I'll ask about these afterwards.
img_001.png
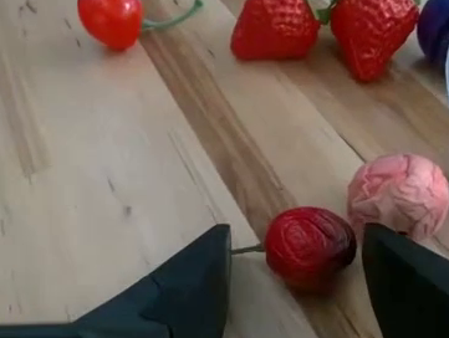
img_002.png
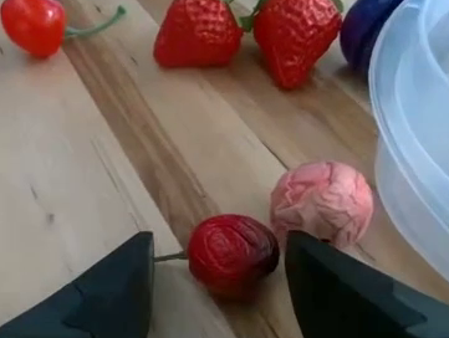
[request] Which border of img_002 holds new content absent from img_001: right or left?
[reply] Right
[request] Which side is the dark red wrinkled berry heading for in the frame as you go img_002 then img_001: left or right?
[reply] Right
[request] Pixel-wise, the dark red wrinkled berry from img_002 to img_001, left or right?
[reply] Right
